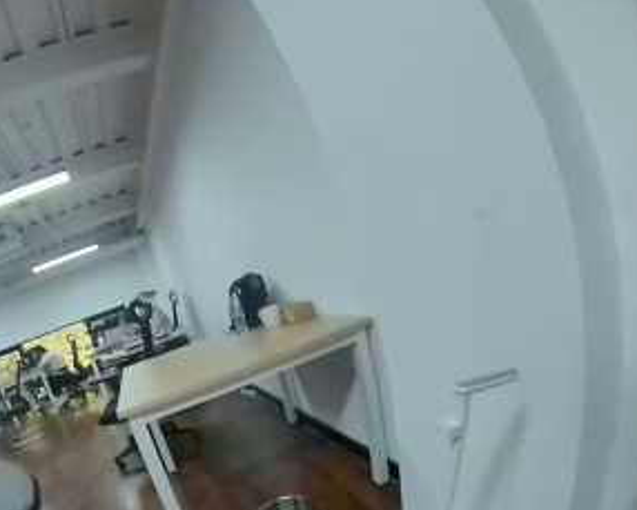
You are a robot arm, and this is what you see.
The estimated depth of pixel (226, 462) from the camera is one hundred seventy-seven centimetres.
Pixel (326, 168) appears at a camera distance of one hundred forty centimetres.
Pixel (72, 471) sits one hundred eighty centimetres from the camera.
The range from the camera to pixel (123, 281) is four hundred fifty-eight centimetres.
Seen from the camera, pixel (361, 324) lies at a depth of one hundred thirty-eight centimetres.
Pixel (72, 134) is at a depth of two hundred ninety-two centimetres.
